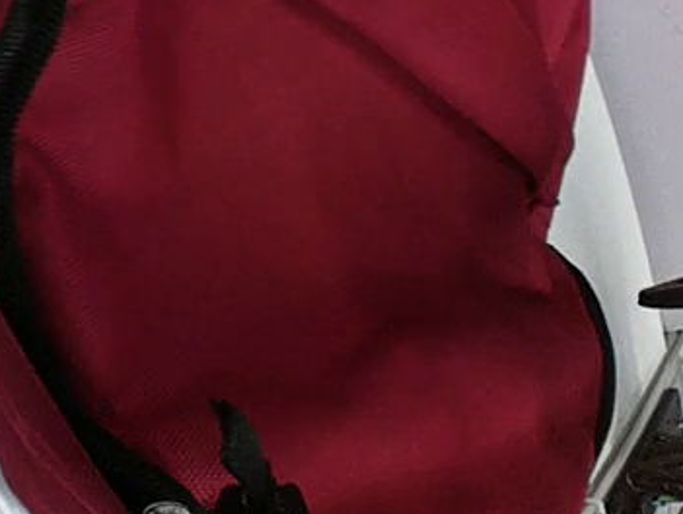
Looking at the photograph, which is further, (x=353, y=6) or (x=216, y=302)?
(x=353, y=6)

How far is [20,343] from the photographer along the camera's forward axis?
0.134m

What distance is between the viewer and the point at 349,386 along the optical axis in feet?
0.612

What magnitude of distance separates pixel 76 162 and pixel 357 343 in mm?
96

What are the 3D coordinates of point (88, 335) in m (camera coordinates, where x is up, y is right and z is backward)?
(-0.019, -0.057, -0.143)

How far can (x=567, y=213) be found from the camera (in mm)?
512

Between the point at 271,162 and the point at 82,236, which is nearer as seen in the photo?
the point at 82,236

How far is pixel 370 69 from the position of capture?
212 mm

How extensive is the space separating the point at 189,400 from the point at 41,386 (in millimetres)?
37

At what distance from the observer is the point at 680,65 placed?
0.591 metres

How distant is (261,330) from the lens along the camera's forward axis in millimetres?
175

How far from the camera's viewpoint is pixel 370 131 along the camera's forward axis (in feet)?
0.704

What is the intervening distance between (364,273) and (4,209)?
0.113 meters

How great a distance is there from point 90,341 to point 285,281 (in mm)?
60

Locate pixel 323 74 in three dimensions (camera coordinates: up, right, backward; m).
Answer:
(0.056, -0.005, -0.198)

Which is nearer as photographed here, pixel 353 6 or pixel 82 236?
pixel 82 236

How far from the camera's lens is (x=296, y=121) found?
0.192m

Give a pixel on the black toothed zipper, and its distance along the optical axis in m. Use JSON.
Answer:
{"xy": [2, 133], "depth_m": 0.128}
